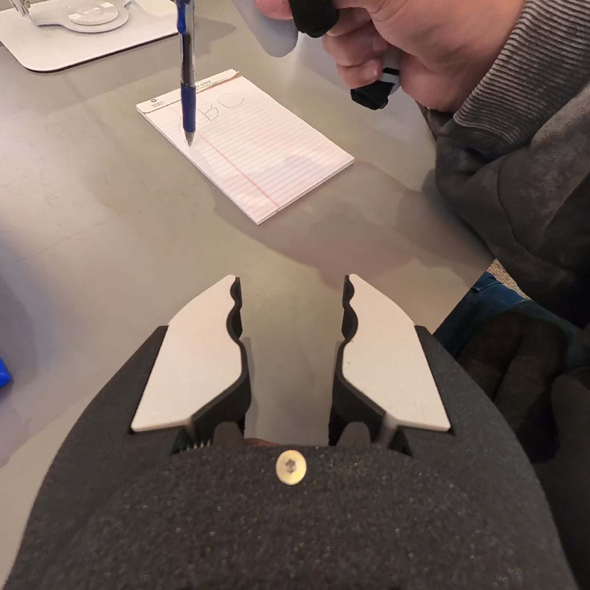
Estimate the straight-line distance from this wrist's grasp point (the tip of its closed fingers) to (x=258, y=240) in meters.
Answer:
0.082

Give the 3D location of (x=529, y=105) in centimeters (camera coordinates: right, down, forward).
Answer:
(13.4, -10.8, 14.2)

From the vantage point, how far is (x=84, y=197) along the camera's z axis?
0.217m

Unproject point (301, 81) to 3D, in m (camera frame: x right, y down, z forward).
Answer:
(0.008, -0.268, 0.310)

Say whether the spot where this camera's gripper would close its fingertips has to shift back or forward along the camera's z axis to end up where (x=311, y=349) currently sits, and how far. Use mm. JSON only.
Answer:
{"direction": "forward", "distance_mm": 32}

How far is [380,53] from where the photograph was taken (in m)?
0.164

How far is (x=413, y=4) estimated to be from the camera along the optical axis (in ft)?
0.408

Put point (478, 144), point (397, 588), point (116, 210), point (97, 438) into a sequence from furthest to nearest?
point (116, 210) → point (478, 144) → point (97, 438) → point (397, 588)

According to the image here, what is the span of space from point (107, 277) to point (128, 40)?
1.138 feet

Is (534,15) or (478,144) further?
(478,144)

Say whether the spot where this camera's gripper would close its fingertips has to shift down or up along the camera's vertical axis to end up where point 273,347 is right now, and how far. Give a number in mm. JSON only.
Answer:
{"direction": "down", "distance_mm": 46}

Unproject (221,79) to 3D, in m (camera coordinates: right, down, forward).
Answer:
(-0.089, -0.259, 0.297)

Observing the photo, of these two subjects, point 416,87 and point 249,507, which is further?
point 416,87

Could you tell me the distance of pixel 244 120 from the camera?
0.885ft

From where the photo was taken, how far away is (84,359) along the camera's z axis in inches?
6.43

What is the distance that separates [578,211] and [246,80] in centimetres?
34.6

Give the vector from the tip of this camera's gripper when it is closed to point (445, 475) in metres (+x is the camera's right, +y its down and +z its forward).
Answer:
(0.032, 0.047, -0.092)

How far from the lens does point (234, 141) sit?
10.06 inches

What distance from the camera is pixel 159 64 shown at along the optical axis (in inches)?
12.09

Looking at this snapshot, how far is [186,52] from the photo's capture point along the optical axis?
177 millimetres

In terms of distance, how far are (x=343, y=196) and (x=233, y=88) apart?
0.200 m

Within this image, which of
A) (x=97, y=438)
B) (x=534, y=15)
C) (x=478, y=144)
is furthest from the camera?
(x=478, y=144)

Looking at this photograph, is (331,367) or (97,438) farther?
(331,367)

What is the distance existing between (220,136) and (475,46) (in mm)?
216

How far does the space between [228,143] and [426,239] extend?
0.711ft

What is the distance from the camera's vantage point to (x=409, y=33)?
0.135 m

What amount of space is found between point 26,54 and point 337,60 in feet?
1.261
